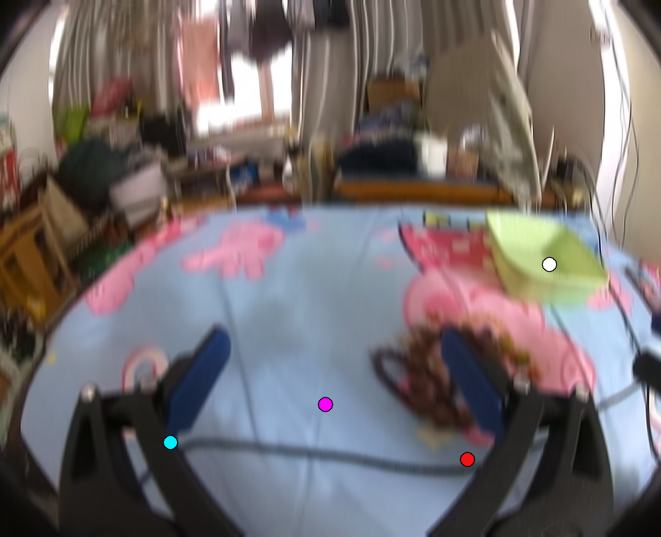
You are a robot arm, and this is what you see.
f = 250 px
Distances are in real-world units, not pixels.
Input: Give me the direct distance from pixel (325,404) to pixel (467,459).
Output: 116 millimetres.
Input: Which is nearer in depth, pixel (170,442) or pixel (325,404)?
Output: Pixel (170,442).
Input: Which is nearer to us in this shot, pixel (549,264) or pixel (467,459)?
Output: Pixel (467,459).
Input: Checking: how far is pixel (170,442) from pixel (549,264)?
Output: 441 millimetres.
